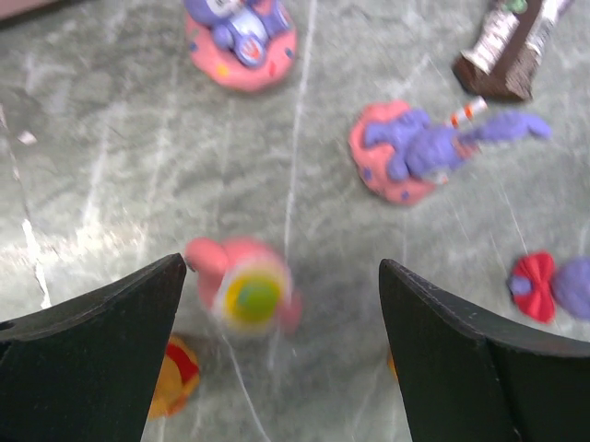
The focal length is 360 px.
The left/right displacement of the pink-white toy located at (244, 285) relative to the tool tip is 13mm to the left.
